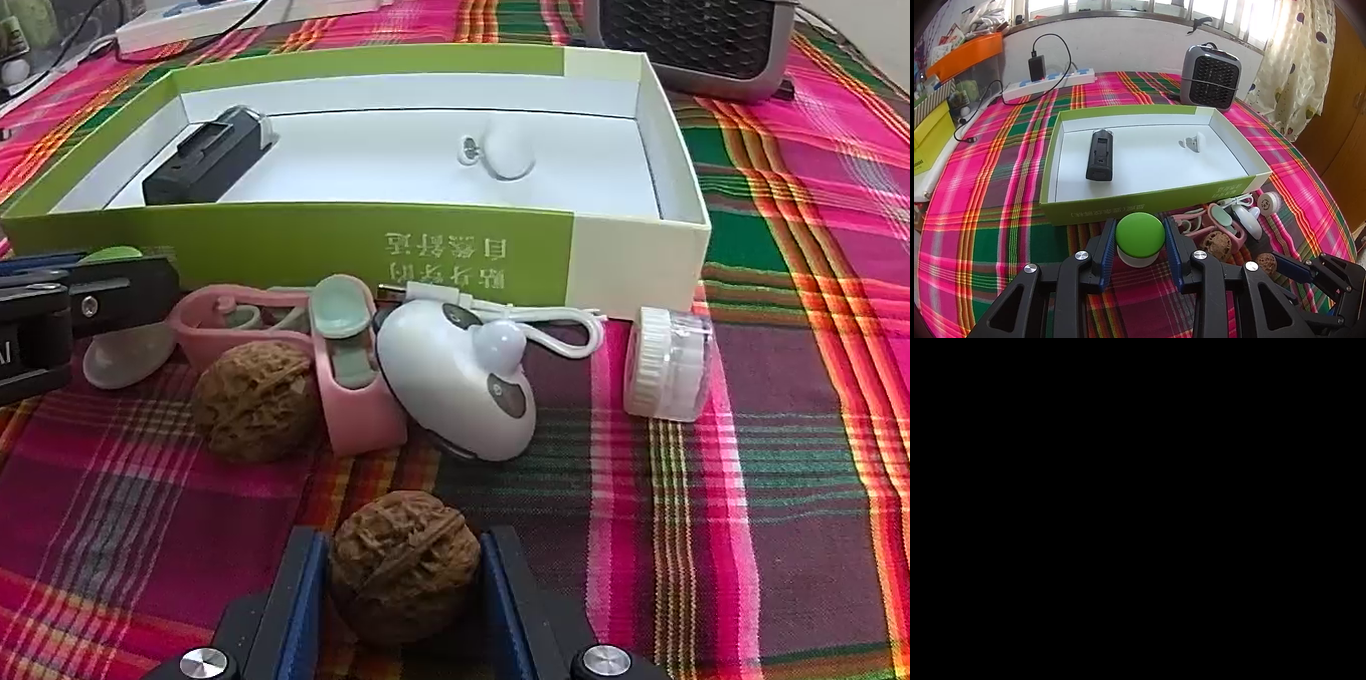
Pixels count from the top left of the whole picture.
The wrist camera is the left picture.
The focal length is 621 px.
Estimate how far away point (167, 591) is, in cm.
13.0
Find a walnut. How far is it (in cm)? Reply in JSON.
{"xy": [404, 563], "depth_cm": 10.7}
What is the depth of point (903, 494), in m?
0.118
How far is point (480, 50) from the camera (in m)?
0.247
